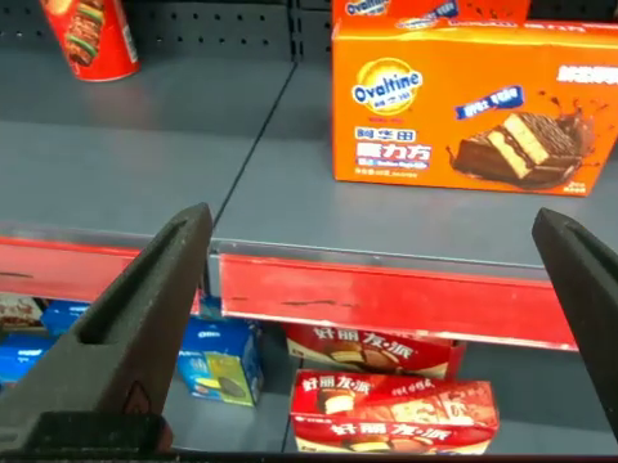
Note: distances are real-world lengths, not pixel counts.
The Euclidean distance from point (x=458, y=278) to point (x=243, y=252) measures 0.130 metres.
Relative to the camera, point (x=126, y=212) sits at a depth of 0.295 metres.
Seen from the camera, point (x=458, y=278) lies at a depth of 0.235 metres.
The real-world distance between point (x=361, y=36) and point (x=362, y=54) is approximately 0.010 metres.
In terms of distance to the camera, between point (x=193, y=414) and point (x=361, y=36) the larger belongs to point (x=193, y=414).
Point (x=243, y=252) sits 0.265 metres from the camera.
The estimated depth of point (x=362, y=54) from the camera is 0.238 metres.
